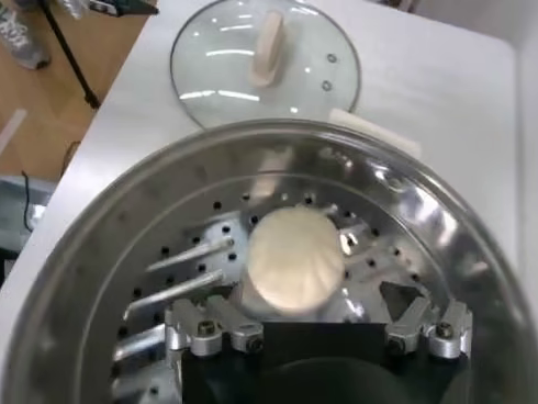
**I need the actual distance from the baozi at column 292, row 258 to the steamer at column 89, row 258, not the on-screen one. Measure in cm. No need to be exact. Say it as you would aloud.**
thirteen centimetres

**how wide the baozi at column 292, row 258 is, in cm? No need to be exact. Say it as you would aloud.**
seven centimetres

